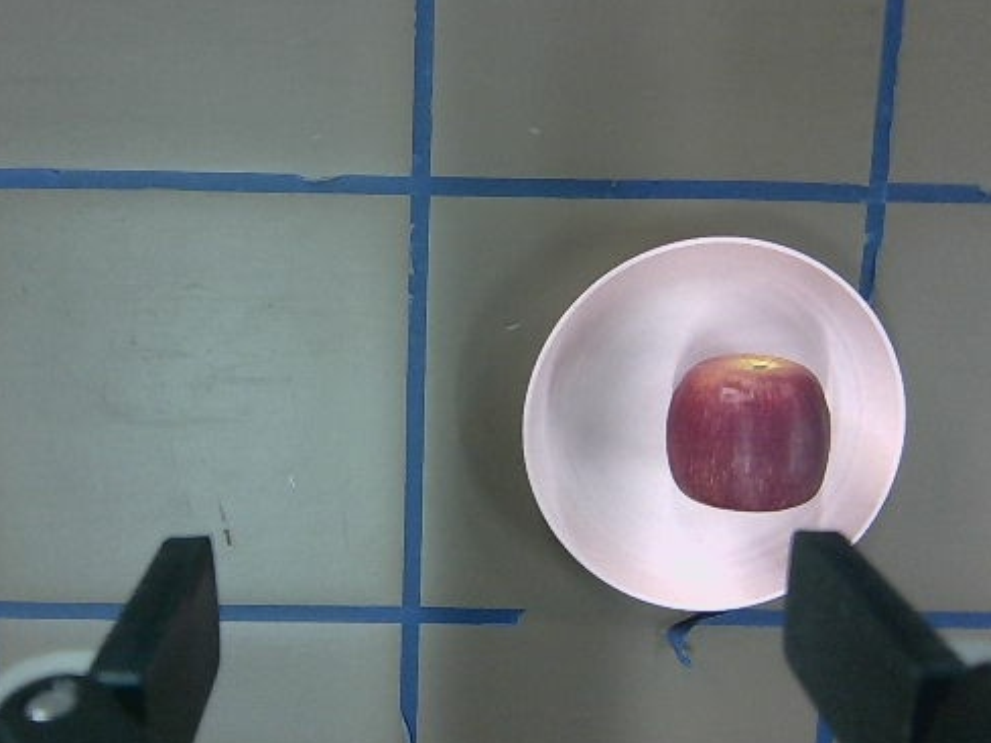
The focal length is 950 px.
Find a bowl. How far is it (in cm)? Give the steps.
Position in the image: (691, 301)
Edge pixels: (555, 534), (871, 306)
Span in the image = √((871 − 555)² + (534 − 306)²) = 390 px
Real span ≈ 20.0 cm
Depth = focal length × real span / span in the image = 950 × 20.0 / 390 = 48.7 cm
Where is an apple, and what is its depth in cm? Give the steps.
Position in the image: (750, 413)
Edge pixels: (667, 432), (829, 432)
Span in the image = 829 − 667 = 162 px
Real span ≈ 7.5 cm
Depth = focal length × real span / span in the image = 950 × 7.5 / 162 = 44.0 cm
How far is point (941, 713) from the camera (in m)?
0.099
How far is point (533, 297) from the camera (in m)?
0.510
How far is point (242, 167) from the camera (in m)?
0.496
